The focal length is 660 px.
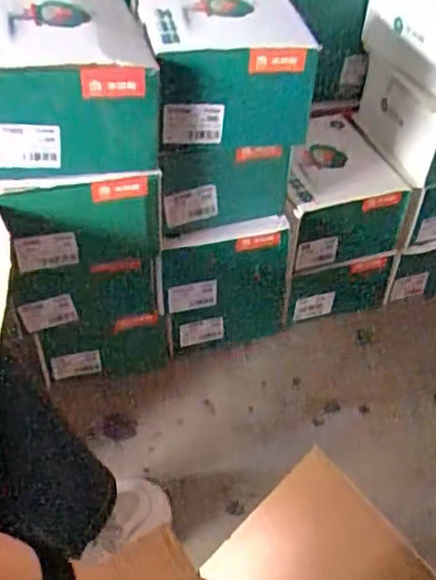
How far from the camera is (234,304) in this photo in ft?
2.815

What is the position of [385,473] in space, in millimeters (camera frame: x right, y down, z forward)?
(221, 242, 840)

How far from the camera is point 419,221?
92.2 cm

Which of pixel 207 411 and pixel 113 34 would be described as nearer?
pixel 113 34

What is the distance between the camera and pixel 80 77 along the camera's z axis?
1.965ft

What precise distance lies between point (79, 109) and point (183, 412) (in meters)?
0.415

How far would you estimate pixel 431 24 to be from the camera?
82.9 cm

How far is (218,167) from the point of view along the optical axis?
2.469 feet

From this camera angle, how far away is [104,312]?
2.619ft

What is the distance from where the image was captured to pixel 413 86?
87.9 centimetres

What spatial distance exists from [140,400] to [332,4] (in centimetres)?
58.8

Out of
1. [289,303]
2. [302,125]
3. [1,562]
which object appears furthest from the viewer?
[289,303]

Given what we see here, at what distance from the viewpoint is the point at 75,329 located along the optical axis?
80.1 cm

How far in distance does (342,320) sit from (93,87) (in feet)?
1.592

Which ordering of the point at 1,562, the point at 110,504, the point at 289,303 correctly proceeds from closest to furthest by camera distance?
the point at 1,562, the point at 110,504, the point at 289,303

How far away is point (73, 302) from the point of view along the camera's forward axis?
2.521 ft

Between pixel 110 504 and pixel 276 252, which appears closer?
pixel 110 504

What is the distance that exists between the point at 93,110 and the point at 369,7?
466mm

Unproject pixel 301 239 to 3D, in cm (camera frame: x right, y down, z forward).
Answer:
(10.6, -6.1, 85.0)

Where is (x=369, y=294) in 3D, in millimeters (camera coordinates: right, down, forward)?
(217, 9, 953)

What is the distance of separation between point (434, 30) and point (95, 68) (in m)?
0.444

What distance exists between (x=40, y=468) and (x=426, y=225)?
643 mm

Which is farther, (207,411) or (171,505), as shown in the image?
(207,411)
